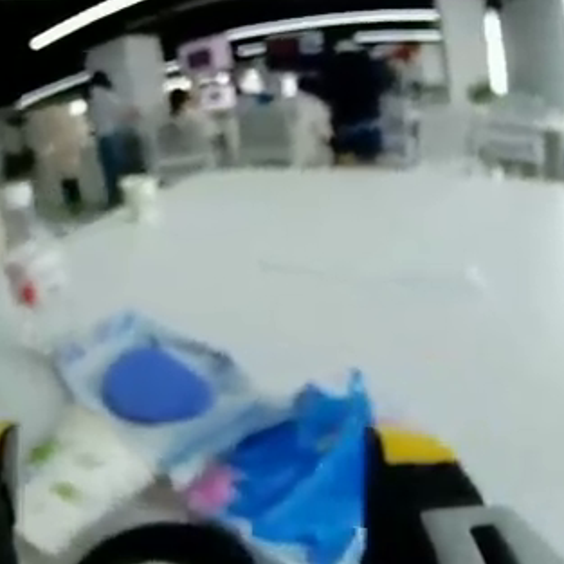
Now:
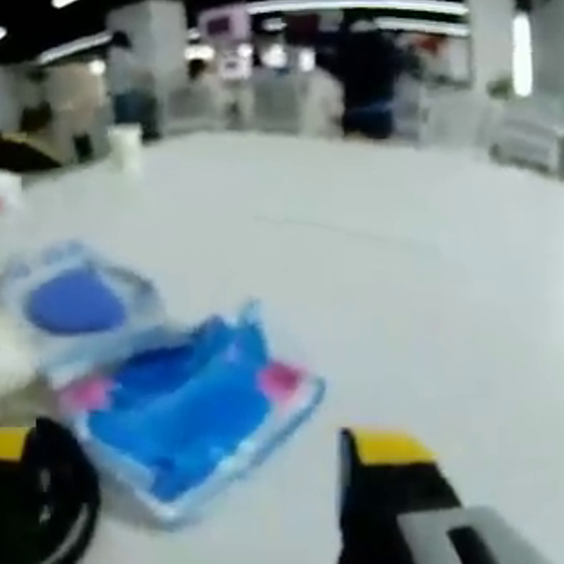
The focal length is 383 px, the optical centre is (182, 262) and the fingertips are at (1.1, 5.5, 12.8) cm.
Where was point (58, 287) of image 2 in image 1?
[128, 369]
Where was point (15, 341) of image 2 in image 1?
[124, 446]
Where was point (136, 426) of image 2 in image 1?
[278, 514]
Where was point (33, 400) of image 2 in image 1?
[157, 505]
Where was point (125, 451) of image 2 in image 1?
[273, 539]
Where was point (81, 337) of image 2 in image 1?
[177, 425]
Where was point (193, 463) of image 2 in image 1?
[332, 532]
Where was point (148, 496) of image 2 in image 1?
out of view
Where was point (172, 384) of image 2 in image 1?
[292, 464]
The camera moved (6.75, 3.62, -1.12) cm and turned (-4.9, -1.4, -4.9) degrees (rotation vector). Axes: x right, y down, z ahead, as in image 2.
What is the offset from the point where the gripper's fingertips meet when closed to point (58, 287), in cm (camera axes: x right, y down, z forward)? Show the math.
In image 1: (128, 369)
Lens distortion: small
Without the rotation = (128, 369) rotated by (4.9, 1.4, 4.9) degrees = (131, 330)
Parallax in x = 131 - 58 = 73 px
Pixels from centre = 131 - 182 = -51 px
Depth = (focal length * move right - pixels from centre * move ahead) / parallax = (383 * 6.75 - (-51) * (-1.12)) / 73 = (2585.25 - 57.12) / 73 = 2528.13 / 73 = 34.6 cm
Right of the camera: about -11.7 cm
Down from the camera: about 2.4 cm
From the fingertips = (right, down, depth) - fingertips = (-11.7, 2.4, 34.6) - (1.1, 5.5, 12.8) = (-12.8, -3.1, 21.8) cm
Between the fingers? no
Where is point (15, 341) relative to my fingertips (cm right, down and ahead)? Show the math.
In image 1: (124, 446)
Lens distortion: too large to triangulate
Depth by eye: about 20.6 cm
Right of the camera: about -9.8 cm
Down from the camera: about 4.7 cm
From the fingertips = (right, down, depth) - fingertips = (-9.8, 4.7, 20.6) - (1.1, 5.5, 12.8) = (-10.9, -0.8, 7.8) cm
Between the fingers? no
